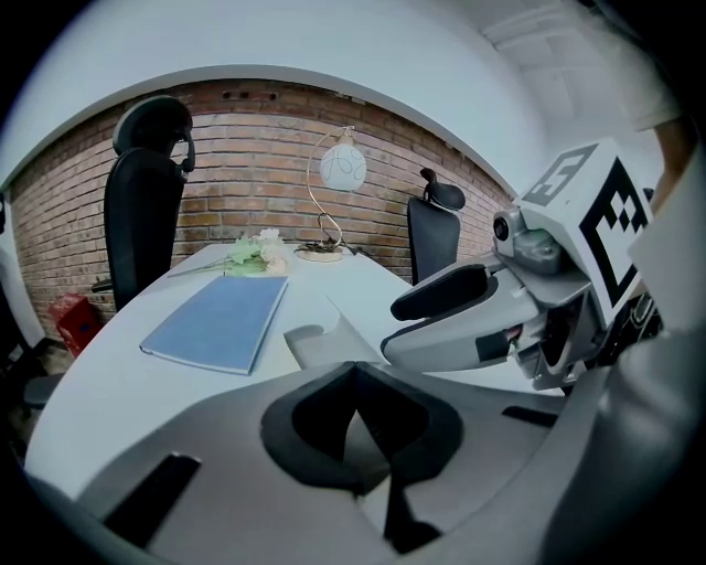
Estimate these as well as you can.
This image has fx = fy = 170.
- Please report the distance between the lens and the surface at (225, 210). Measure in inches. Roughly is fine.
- It's about 21 in away.
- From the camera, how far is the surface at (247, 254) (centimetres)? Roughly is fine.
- It's about 33 cm away.
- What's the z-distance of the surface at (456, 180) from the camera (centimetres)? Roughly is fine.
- I'd say 90 cm.
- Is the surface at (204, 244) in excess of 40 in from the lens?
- no
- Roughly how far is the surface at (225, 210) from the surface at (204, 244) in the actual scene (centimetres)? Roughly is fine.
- Roughly 17 cm in a straight line.
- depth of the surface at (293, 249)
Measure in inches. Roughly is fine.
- Approximately 23 in.
